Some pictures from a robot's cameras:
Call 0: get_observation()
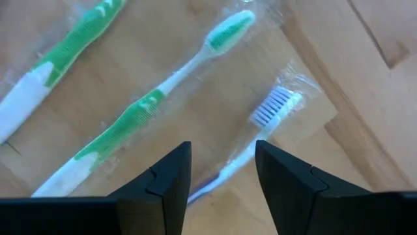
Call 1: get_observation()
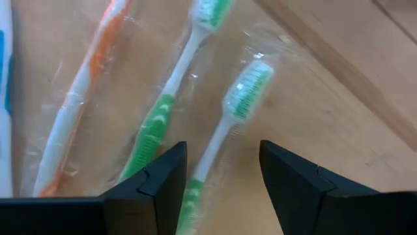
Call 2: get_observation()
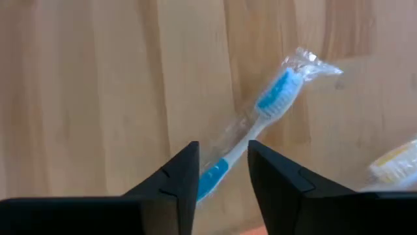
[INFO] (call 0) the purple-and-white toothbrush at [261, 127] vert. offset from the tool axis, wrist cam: 0.1 cm up
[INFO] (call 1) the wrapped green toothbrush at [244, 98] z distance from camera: 10.7 cm
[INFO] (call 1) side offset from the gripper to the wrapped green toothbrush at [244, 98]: 0.8 cm to the right
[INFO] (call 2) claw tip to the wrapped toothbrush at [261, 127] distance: 2.9 cm
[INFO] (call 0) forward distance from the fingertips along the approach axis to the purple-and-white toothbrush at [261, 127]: 2.8 cm
